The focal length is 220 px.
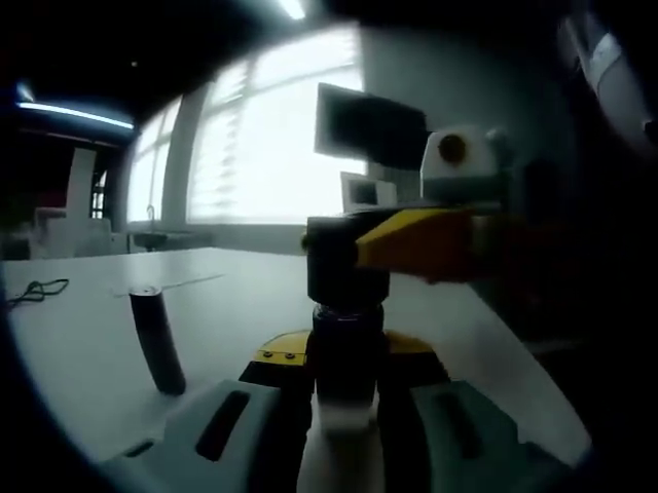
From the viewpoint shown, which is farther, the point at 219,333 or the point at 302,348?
the point at 219,333

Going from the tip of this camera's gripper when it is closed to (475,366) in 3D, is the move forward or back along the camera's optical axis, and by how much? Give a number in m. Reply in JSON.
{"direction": "forward", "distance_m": 0.030}

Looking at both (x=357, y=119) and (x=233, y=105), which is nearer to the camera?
(x=357, y=119)

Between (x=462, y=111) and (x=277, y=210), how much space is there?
134.3 centimetres

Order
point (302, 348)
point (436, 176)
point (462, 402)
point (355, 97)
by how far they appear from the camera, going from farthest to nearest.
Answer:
point (355, 97) → point (436, 176) → point (302, 348) → point (462, 402)

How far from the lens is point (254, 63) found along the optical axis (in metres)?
1.479

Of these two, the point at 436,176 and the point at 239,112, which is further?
the point at 239,112

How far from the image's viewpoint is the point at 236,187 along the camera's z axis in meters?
1.553

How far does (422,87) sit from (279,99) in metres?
1.061

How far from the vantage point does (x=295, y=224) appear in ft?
4.529

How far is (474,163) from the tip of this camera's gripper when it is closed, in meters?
0.160

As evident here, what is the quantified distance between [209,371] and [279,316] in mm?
166

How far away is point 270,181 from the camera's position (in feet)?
4.712

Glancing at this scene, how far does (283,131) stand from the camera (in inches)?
54.72

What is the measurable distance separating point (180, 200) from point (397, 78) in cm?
229.8

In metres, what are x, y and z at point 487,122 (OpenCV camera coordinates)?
(0.857, -0.669, 0.868)

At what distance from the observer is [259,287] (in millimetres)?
469

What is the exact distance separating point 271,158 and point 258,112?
492mm

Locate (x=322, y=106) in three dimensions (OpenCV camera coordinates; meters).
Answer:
(-0.065, -0.622, 0.866)

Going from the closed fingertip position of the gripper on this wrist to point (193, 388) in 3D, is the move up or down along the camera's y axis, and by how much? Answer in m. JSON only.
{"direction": "down", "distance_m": 0.073}

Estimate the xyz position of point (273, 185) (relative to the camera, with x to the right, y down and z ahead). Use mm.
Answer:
(-431, -384, 1429)

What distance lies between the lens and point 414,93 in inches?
40.68

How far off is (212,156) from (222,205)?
0.525 m

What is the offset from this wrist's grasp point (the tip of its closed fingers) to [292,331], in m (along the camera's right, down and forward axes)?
(-0.055, 0.068, 0.140)

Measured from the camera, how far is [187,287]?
16.64 inches

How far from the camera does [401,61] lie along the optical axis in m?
1.034

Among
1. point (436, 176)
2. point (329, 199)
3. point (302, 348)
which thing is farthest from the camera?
point (329, 199)
